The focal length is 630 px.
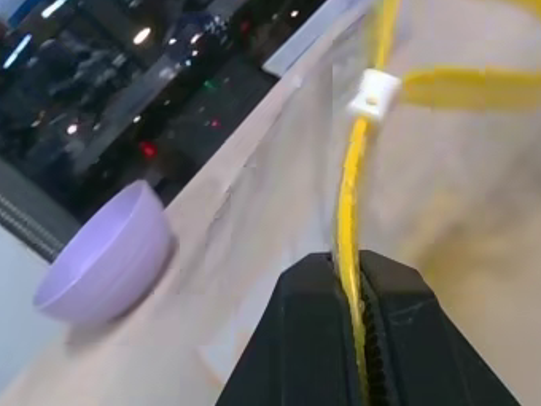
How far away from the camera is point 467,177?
0.900 ft

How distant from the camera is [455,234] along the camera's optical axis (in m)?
0.253

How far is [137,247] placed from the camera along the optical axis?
1.552 feet

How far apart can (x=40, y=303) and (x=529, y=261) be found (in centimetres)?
40.7

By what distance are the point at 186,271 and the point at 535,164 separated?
0.279 m

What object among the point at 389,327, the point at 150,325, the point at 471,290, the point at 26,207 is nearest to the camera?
the point at 389,327

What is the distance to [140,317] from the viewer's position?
0.472m

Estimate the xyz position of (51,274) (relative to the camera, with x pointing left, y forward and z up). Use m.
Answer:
(0.185, 0.544, -0.061)

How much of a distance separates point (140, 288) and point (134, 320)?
2.4 centimetres

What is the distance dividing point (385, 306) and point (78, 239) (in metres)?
0.520

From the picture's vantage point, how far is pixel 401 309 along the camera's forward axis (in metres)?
0.075

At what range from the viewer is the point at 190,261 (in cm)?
47.5

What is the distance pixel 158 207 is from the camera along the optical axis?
503 millimetres

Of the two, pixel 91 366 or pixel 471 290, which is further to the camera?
pixel 91 366

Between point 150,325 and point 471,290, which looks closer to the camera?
point 471,290

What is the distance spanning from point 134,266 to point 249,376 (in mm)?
416

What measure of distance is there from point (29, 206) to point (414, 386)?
73.8 centimetres

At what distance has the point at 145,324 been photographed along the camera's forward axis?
0.458 metres

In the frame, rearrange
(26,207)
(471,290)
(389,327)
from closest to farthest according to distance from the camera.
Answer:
(389,327)
(471,290)
(26,207)

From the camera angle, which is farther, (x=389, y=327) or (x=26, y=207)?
(x=26, y=207)

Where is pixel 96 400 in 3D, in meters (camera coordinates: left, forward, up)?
(0.116, 0.425, -0.133)

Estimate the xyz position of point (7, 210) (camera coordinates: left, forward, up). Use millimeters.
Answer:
(293, 717, -10)

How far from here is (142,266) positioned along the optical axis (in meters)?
0.479
